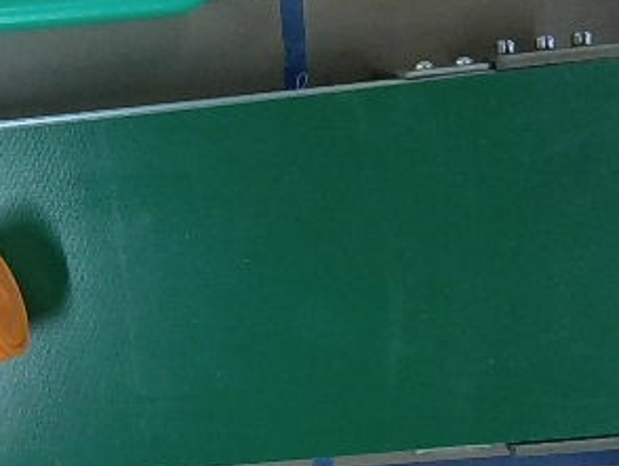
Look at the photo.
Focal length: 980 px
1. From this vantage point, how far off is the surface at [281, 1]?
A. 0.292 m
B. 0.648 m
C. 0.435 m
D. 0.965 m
C
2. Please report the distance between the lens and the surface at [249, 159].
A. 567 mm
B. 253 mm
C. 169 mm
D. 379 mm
D
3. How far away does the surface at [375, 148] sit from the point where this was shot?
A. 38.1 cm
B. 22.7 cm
A
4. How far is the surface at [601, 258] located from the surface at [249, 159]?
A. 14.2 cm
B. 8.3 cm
A
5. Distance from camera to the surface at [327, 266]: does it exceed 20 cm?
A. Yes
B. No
A
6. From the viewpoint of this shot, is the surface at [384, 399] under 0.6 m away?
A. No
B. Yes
B
